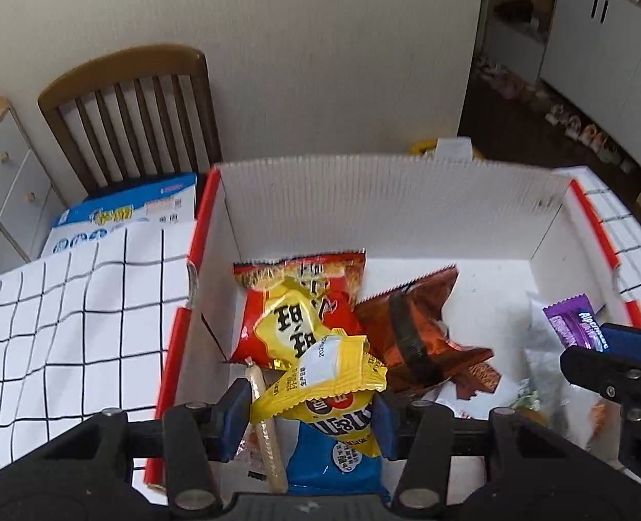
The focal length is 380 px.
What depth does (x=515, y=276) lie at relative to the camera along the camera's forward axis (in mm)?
322

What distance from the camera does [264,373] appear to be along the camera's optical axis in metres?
0.236

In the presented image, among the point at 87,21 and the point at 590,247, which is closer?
the point at 590,247

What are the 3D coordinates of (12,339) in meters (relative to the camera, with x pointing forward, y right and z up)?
(0.287, -0.311, -0.072)

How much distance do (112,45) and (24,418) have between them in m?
0.829

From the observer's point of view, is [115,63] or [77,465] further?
[115,63]

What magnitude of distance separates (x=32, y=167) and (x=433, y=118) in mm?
1196

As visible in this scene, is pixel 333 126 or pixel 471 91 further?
pixel 471 91

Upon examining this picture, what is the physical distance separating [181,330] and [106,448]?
0.115 metres

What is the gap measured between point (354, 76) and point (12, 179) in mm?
921

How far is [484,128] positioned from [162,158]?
5.422ft

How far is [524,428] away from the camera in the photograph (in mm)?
80

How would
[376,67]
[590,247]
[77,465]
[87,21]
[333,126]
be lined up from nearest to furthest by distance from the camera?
[77,465]
[590,247]
[87,21]
[376,67]
[333,126]

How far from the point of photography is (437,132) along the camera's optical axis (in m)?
1.209

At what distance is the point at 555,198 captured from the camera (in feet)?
0.878

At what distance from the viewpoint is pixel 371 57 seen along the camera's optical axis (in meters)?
0.940

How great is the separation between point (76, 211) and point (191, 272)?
870 millimetres

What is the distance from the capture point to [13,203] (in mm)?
665

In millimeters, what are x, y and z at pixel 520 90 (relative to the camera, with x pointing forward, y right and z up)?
(2046, 1284, 1117)

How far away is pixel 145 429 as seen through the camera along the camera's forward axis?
86mm

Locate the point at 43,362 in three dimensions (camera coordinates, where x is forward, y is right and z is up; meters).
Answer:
(0.265, -0.246, -0.085)

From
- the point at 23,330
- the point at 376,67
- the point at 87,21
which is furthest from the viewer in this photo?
the point at 376,67

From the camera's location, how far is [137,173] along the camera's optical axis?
37.35 inches
